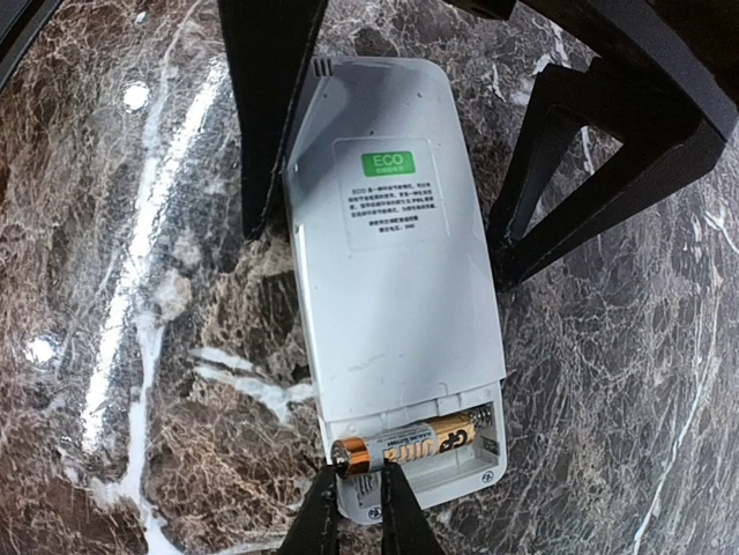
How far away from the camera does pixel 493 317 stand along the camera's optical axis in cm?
10.8

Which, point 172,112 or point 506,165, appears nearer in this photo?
point 172,112

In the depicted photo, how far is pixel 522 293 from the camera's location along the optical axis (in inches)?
5.15

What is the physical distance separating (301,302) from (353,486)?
0.149ft

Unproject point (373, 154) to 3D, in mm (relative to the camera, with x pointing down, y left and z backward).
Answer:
(-33, -4, -102)

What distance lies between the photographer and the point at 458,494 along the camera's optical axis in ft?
0.339

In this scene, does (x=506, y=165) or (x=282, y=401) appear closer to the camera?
(x=282, y=401)

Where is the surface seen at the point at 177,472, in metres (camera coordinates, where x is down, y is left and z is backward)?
(0.056, 0.053, -0.098)

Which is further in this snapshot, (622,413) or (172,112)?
(622,413)

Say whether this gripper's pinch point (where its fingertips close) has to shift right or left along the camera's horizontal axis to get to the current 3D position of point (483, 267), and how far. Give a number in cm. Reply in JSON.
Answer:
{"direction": "right", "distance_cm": 3.5}

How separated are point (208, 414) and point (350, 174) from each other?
7.7cm

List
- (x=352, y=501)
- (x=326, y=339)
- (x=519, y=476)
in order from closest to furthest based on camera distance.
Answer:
(x=352, y=501) < (x=326, y=339) < (x=519, y=476)

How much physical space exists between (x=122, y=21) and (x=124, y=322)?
0.108 m

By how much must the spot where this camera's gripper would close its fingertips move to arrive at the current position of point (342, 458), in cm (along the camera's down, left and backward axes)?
(-0.8, 0.4, 0.3)

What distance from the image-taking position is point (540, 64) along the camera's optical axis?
148 millimetres

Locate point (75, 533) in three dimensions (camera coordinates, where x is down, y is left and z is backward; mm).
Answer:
(81, 90, -85)

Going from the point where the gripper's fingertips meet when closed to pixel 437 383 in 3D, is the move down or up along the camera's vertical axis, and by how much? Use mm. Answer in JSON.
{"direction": "up", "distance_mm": 24}

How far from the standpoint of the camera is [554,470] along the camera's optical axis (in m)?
0.128

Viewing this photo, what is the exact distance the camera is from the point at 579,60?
15.7 cm

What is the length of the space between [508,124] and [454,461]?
122mm

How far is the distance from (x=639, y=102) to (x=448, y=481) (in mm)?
115

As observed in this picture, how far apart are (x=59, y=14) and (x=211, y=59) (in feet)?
0.245

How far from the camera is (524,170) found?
11.4 centimetres

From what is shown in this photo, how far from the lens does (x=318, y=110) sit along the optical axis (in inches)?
3.92

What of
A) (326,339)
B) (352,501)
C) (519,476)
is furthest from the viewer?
(519,476)

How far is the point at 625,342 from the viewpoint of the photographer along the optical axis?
0.143 m

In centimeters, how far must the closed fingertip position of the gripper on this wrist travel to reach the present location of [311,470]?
2.0
